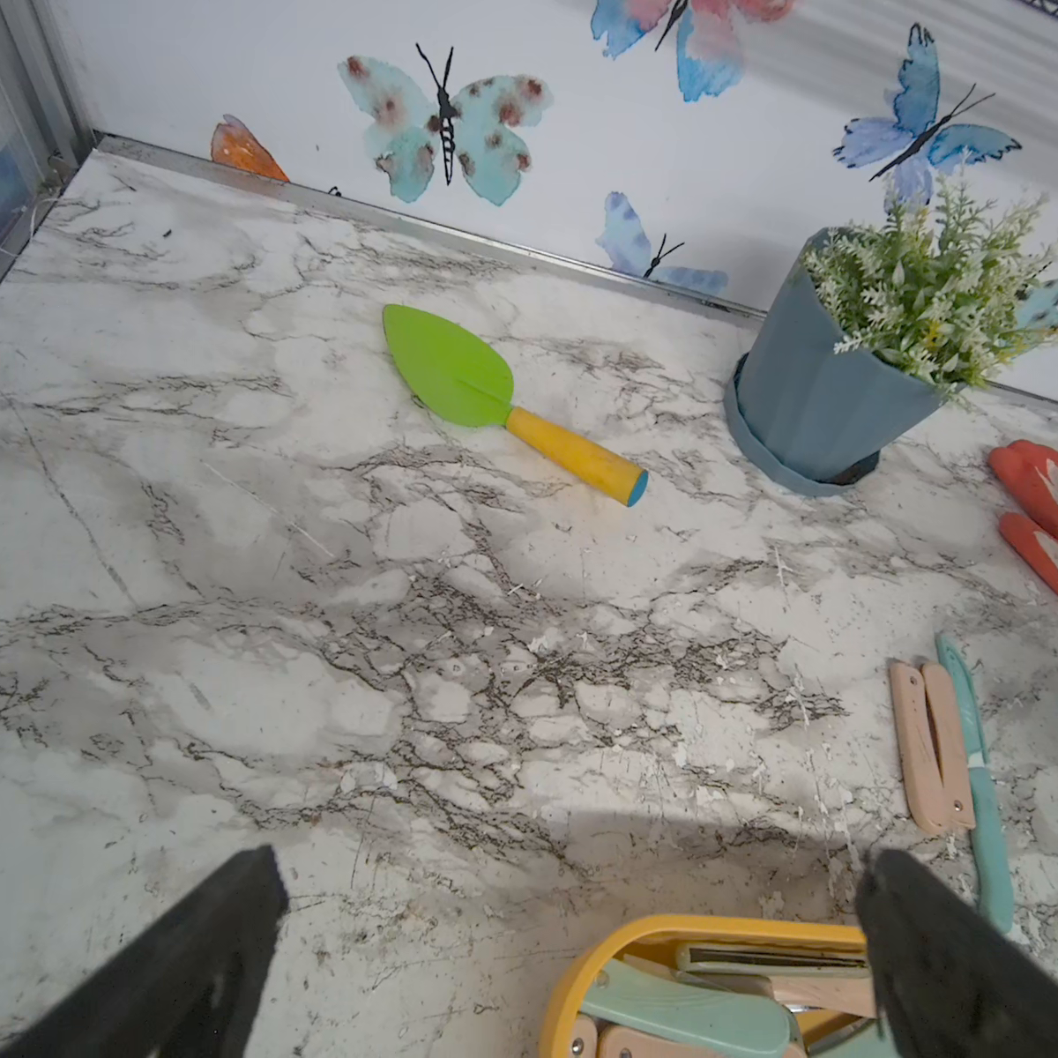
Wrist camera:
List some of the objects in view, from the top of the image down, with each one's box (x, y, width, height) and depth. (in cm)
1. green trowel: [383, 304, 265, 202], 40.8 cm
2. teal folding knife: [936, 633, 78, 301], 34.5 cm
3. yellow basket: [539, 914, 328, 144], 26.2 cm

